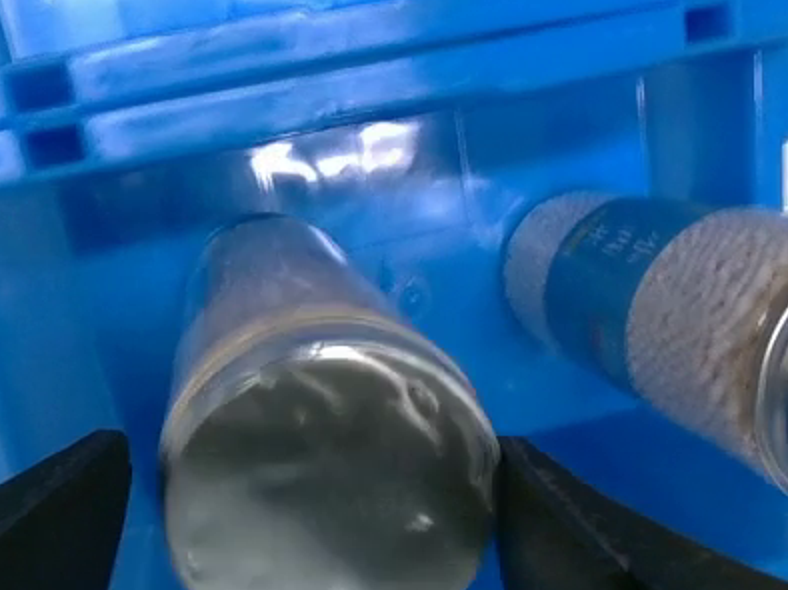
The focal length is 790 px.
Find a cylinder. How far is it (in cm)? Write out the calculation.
Pixel: (333, 451)
Edge pixels: (168, 412), (492, 472)
Size in the image = √((492 - 168)² + (472 - 412)²) = 330 px
Real size ≈ 5.2 cm
Depth = focal length × real size / size in the image = 790 × 5.2 / 330 = 12.4 cm
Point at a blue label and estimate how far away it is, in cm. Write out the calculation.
Pixel: (603, 257)
Edge pixels: (576, 356), (651, 199)
Size in the image = √((651 - 576)² + (356 - 199)²) = 174 px
Real size ≈ 4.9 cm
Depth = focal length × real size / size in the image = 790 × 4.9 / 174 = 22.2 cm
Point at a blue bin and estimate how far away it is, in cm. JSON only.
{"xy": [83, 71], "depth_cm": 14.6}
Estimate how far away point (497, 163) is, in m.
0.273
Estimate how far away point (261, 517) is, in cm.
12.1
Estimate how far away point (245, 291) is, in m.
0.156
